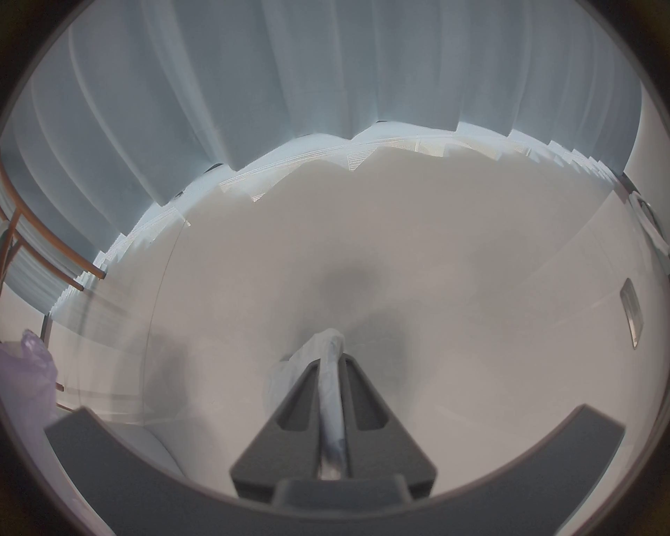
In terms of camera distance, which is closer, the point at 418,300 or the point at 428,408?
the point at 428,408

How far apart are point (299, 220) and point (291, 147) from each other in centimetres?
22.4

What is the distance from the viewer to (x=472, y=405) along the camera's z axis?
3.84 inches

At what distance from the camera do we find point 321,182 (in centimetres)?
25.1

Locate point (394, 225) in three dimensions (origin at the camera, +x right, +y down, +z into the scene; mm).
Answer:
(66, -47, 188)

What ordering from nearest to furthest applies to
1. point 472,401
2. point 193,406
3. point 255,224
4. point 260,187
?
point 472,401, point 193,406, point 255,224, point 260,187

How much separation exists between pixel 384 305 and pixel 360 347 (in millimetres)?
41

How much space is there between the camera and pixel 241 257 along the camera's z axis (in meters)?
0.209

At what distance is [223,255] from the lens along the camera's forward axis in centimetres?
21.9

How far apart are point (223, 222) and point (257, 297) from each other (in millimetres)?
162

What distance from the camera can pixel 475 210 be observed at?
18.0 centimetres

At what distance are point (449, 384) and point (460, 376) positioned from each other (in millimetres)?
12

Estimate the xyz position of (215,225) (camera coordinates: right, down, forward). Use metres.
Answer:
(-0.195, -0.069, 0.257)

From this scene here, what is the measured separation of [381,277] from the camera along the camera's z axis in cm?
16.4

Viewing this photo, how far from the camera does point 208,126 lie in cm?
20.9

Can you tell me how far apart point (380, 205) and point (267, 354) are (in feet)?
0.656

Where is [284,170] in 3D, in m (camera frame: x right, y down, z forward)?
(-0.089, -0.177, 0.295)

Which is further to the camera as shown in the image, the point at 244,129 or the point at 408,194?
the point at 244,129

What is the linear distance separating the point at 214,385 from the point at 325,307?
0.457 ft

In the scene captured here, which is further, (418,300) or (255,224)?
(255,224)

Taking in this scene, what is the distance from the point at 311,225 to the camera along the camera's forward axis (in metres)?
0.211

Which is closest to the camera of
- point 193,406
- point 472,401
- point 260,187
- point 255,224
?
point 472,401

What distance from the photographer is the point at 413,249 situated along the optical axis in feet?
0.561
